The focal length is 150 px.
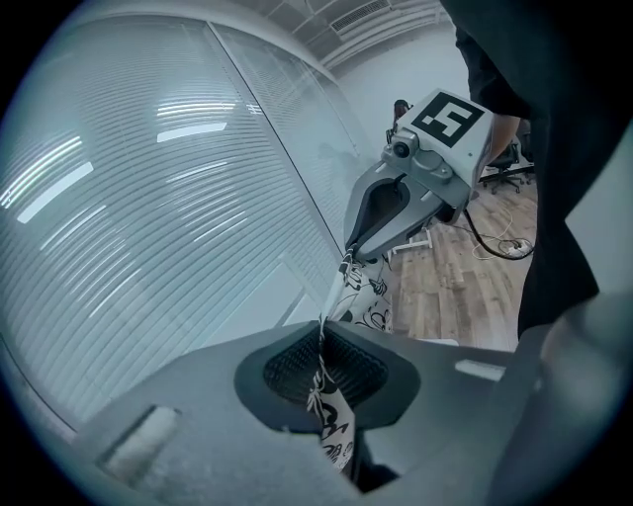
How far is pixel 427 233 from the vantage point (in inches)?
52.14

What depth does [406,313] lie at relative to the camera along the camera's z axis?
900 millimetres

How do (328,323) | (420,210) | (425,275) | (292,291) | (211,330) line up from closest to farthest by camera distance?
(328,323) < (420,210) < (211,330) < (292,291) < (425,275)

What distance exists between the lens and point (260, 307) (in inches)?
13.05

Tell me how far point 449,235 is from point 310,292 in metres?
1.556

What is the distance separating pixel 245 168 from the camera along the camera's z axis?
0.428 metres

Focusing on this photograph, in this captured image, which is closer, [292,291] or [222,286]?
[222,286]

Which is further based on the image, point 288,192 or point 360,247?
point 288,192

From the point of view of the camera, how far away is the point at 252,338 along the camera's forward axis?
0.229ft

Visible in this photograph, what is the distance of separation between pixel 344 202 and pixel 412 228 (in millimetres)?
813

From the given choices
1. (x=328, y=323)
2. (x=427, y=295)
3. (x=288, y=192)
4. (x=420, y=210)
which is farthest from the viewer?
(x=427, y=295)

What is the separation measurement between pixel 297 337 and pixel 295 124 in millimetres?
921

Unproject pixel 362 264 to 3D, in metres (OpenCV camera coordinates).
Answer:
(0.049, 0.017, 0.157)

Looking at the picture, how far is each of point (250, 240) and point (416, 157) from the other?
425 millimetres

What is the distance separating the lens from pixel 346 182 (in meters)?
0.973

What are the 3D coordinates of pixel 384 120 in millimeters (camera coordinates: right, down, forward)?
(1020, -1984, 1746)

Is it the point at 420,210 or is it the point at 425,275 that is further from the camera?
the point at 425,275

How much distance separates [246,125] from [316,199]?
16.87 inches

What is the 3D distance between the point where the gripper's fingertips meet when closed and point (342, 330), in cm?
2.2

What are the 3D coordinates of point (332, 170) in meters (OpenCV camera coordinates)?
(0.093, -0.485, 0.853)

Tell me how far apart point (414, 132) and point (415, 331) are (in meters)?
1.042

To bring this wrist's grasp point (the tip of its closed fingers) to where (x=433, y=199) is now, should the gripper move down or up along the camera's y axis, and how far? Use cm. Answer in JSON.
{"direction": "up", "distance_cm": 10.3}

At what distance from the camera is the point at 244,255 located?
39.5 centimetres

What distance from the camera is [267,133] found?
20.11 inches

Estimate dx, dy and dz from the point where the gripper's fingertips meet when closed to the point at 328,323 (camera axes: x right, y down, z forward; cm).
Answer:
(0.0, 0.0, -1.0)

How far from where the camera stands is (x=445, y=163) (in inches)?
4.43

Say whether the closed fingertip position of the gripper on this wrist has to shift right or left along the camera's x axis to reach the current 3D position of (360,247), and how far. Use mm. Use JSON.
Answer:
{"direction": "right", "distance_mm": 35}
